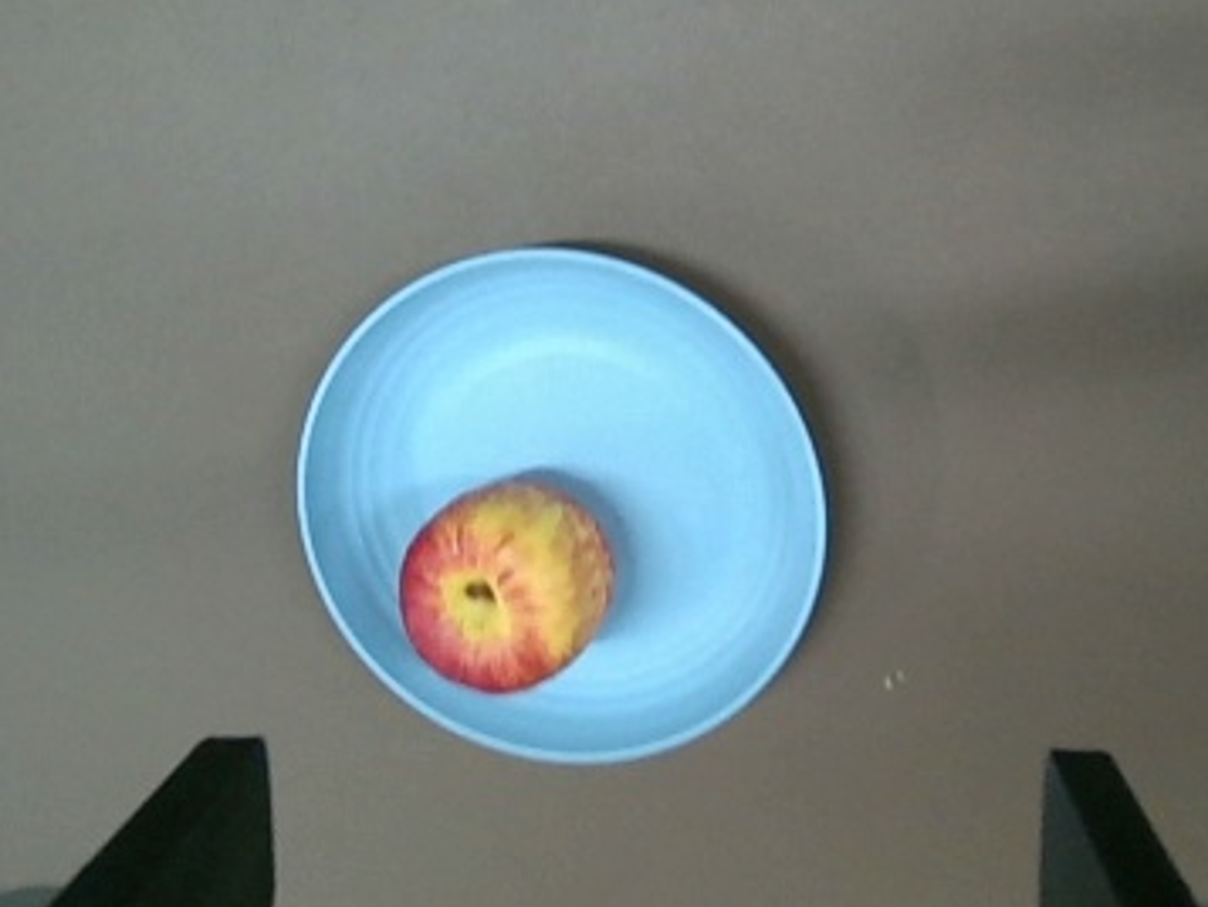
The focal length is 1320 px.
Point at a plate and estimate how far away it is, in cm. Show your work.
Location: (570, 367)
Edge pixels: (299, 504), (823, 504)
Apparent size = 823 - 299 = 524 px
Physical size ~ 19.8 cm
Distance from the camera = focal length * physical size / apparent size = 1320 * 19.8 / 524 = 49.9 cm
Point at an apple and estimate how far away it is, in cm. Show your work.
Location: (509, 566)
Edge pixels: (428, 662), (584, 506)
Apparent size = sqrt((584 - 428)**2 + (662 - 506)**2) = 221 px
Physical size ~ 7.6 cm
Distance from the camera = focal length * physical size / apparent size = 1320 * 7.6 / 221 = 45.4 cm
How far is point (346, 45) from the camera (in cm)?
48.1
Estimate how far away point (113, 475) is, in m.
0.53
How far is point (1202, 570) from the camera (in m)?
0.48
